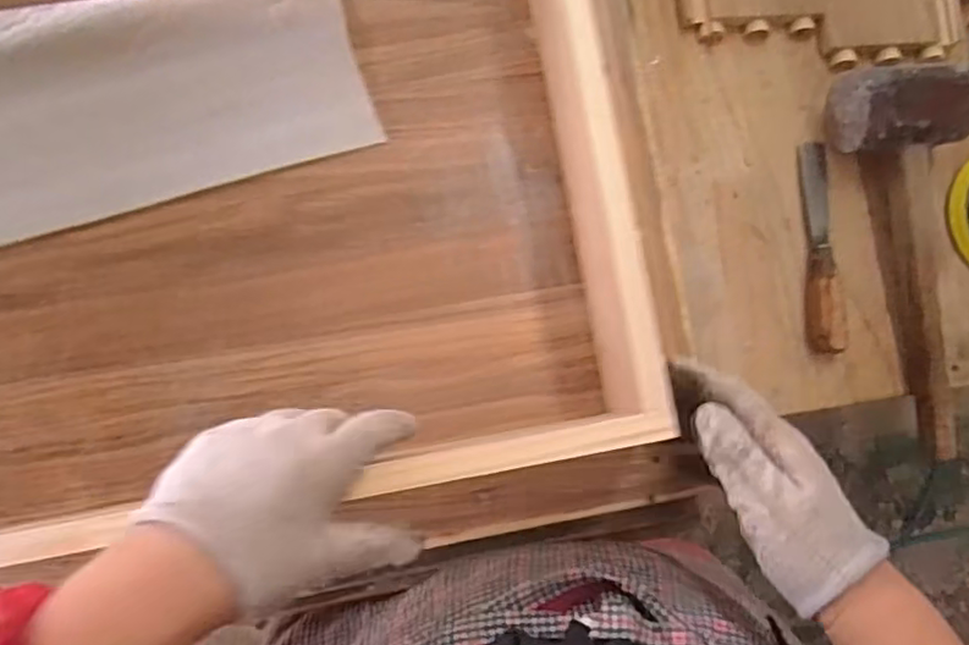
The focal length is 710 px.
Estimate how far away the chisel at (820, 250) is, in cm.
55.3
